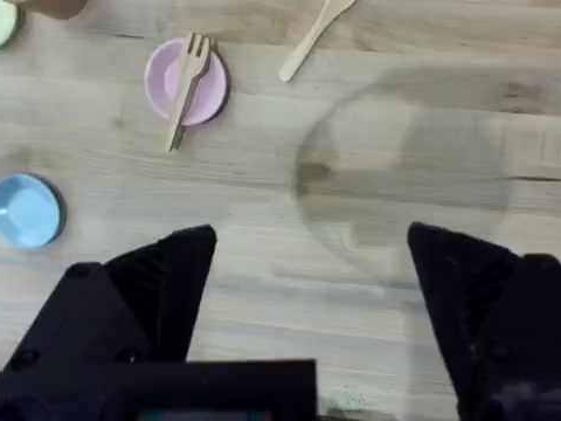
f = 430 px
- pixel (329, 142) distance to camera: 41 centimetres
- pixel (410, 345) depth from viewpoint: 43 centimetres
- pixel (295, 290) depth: 44 centimetres
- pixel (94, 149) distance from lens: 45 centimetres
